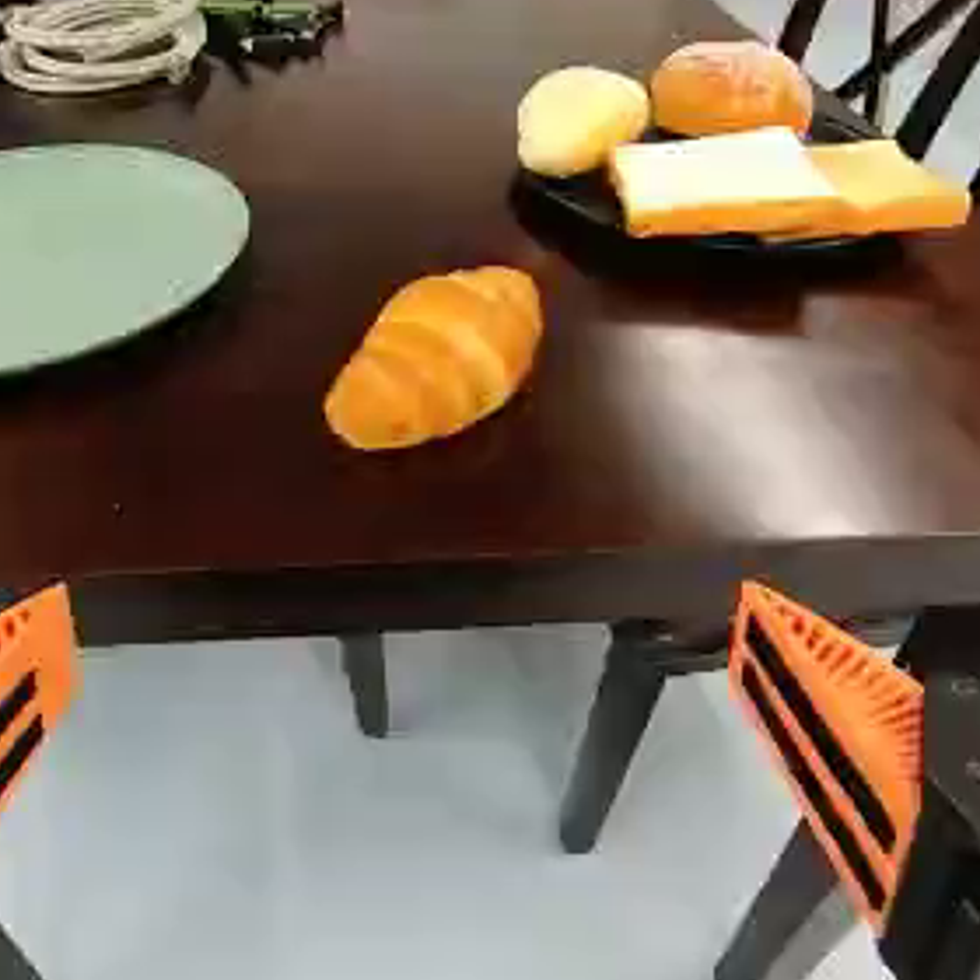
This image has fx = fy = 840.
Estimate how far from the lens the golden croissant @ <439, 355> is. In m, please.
0.340 metres
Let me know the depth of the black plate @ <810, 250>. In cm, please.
45.3 centimetres
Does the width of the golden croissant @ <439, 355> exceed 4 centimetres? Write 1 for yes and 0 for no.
1
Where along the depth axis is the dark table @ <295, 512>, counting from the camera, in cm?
32.5 centimetres
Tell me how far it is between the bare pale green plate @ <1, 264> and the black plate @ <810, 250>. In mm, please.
441 millimetres
